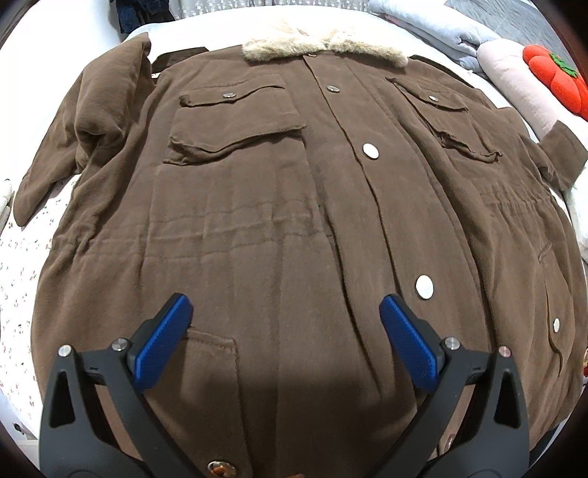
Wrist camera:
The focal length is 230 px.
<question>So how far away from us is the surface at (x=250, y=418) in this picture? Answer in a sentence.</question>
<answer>The camera is 3.3 in from the surface at (x=250, y=418).</answer>
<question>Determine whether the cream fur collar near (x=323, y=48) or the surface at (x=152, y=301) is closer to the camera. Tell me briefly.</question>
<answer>Going with the surface at (x=152, y=301).</answer>
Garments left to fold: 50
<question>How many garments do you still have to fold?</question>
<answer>I still have 50 garments to fold.</answer>
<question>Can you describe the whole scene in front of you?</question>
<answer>A large brown coat with a pale fluffy collar is spread out on what looks like a bed, with its sleeves out to the sides. Pillows or folded bedding lie around the top, and a red and green item sits at the upper right. My two black gripper fingers with blue pads reach in from the bottom of the view.</answer>
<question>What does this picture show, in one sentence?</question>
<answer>It shows a brown coat with a fluffy cream collar laid out flat below the two fingers of a gripper.</answer>
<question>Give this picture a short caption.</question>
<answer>Brown coat laid out flat</answer>
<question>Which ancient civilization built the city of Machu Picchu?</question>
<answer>Machu Picchu was built by the Inca.</answer>
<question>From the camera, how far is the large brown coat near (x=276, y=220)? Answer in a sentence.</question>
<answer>That's 5.3 in.</answer>
